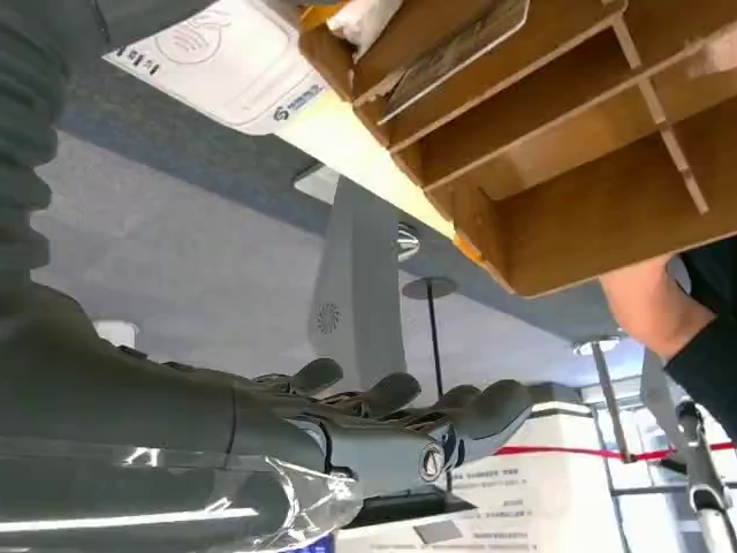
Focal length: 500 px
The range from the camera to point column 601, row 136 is 0.25 metres.
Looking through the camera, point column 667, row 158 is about 0.24 metres away.
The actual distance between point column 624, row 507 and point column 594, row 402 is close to 1.16 metres.
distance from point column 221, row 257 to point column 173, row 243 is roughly 0.22 metres
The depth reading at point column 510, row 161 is 0.27 metres.
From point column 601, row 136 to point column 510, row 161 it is 0.05 metres.
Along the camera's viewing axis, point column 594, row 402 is 5.60 metres out.
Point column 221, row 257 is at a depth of 2.22 metres.
